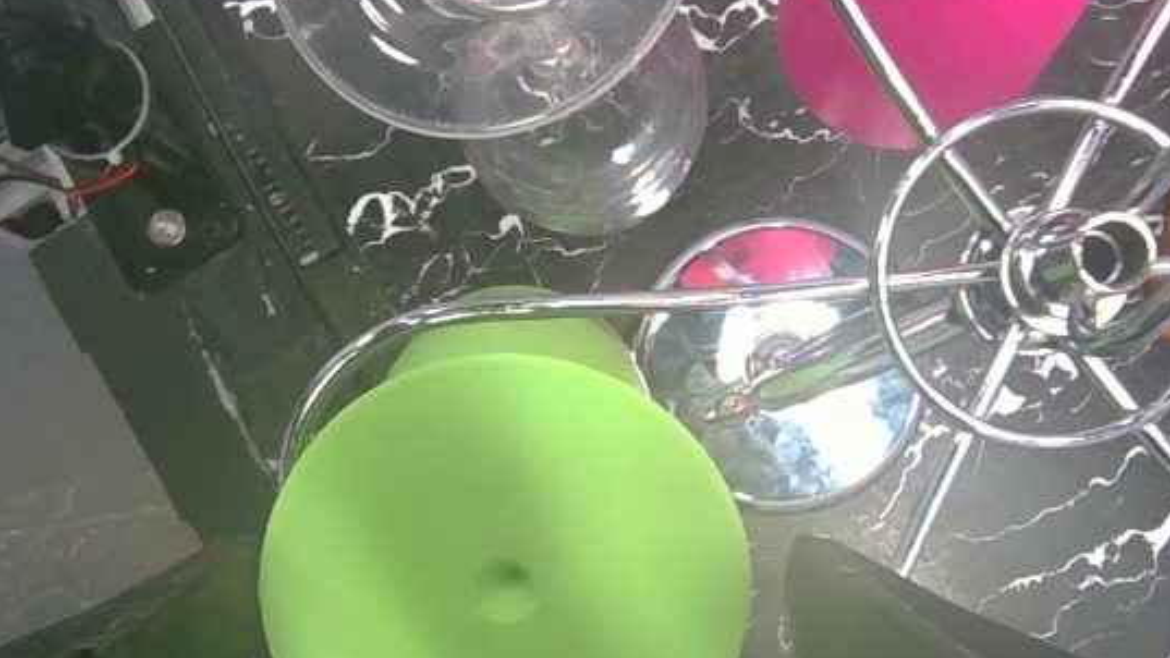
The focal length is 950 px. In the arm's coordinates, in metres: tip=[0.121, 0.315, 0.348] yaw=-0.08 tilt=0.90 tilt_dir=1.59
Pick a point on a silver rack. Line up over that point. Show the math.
Silver rack: pixel (1068, 290)
Spot straight below the gripper: (523, 553)
Offset right in the picture ≈ 0.081 m
Offset up in the picture ≈ 0.039 m
Picture right, in the arm's axes = (cos(yaw), sin(yaw)) = (cos(-0.08), sin(-0.08)) = (0.997, -0.080)
Picture up, in the arm's axes = (-sin(yaw), cos(yaw)) = (0.080, 0.997)
Move = offset right × picture right + offset up × picture up = 0.081 × (0.997, -0.080) + 0.039 × (0.080, 0.997) = (0.084, 0.032) m
Target = tip + move = (0.121, 0.315) + (0.084, 0.032) = (0.205, 0.347) m
Length of the move = √(0.084² + 0.032²) = 0.090 m
Lined up before moving (within 0.02 m)? 0.090 ≥ 0.02, so no
